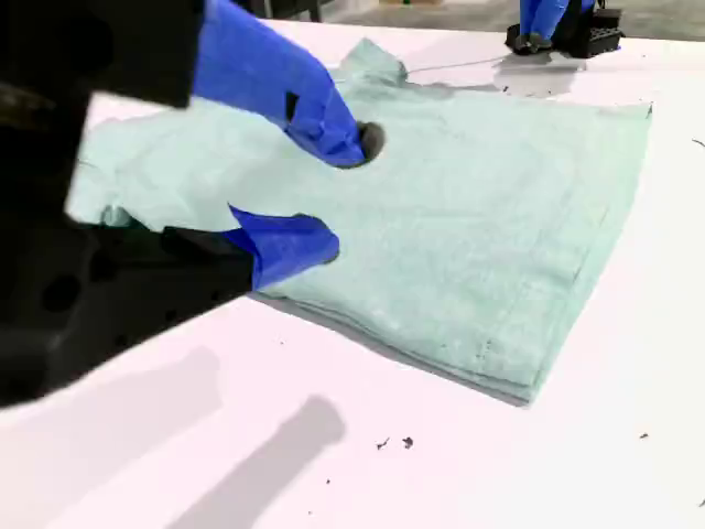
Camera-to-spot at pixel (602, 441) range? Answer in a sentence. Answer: The range from the camera to the spot at pixel (602, 441) is 10.0 cm.
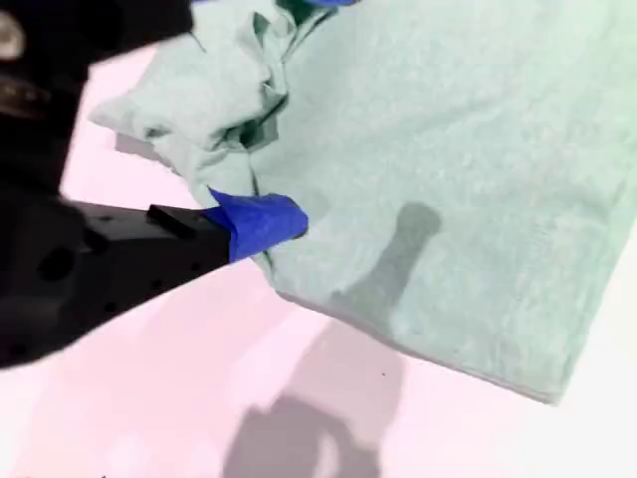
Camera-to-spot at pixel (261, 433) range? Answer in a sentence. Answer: The range from the camera to the spot at pixel (261, 433) is 13.3 cm.
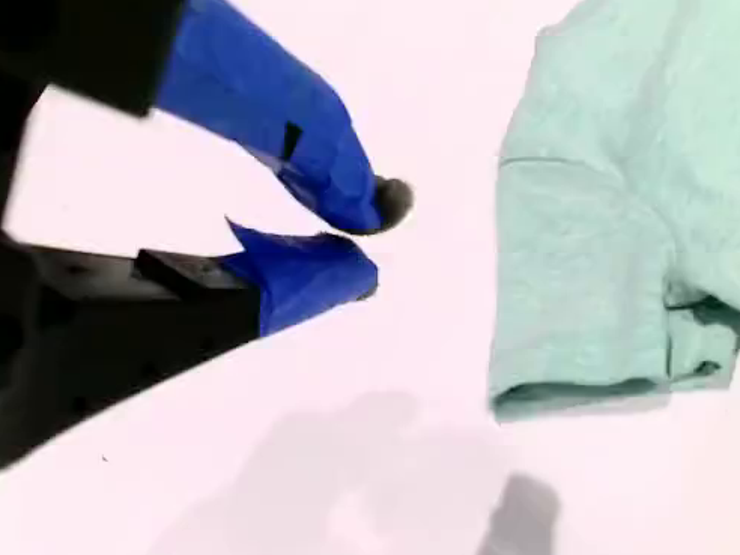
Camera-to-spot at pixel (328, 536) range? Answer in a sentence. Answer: The range from the camera to the spot at pixel (328, 536) is 17.1 cm.
